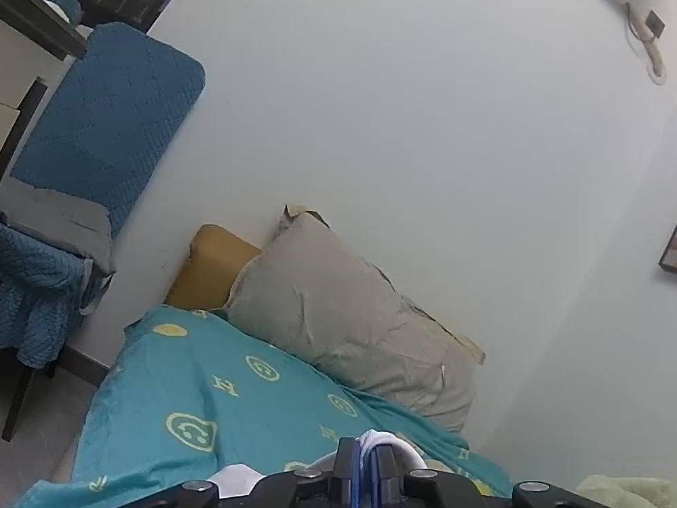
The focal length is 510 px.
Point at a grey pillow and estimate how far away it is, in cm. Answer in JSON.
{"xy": [308, 298], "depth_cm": 118.6}
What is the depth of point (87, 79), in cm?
104.0
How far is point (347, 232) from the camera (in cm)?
136.9
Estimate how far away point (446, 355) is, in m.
1.329
